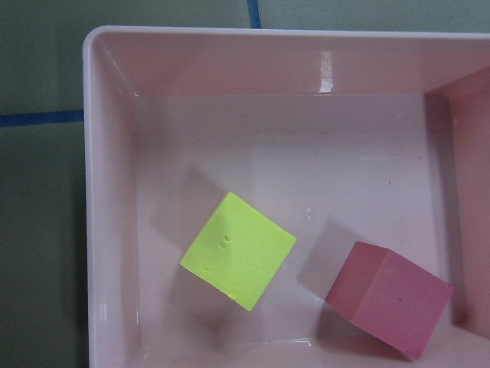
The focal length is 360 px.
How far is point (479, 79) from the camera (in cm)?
31.5
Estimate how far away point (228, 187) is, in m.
0.32
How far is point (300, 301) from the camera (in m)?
0.32
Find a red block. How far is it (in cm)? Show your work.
Position in the image: (387, 295)
Endpoints: (369, 332), (409, 261)
Apparent span = sqrt((409 - 369)^2 + (332 - 261)^2) = 81 px
Physical span: about 6.1 cm
Distance = focal length * physical span / apparent span = 360 * 6.1 / 81 = 27.1 cm
